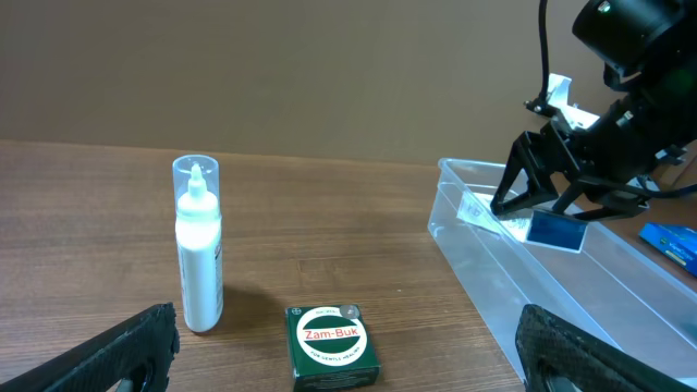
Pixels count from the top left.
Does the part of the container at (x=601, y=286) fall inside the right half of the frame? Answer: Yes
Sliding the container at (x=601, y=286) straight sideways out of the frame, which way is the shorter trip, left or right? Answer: Right
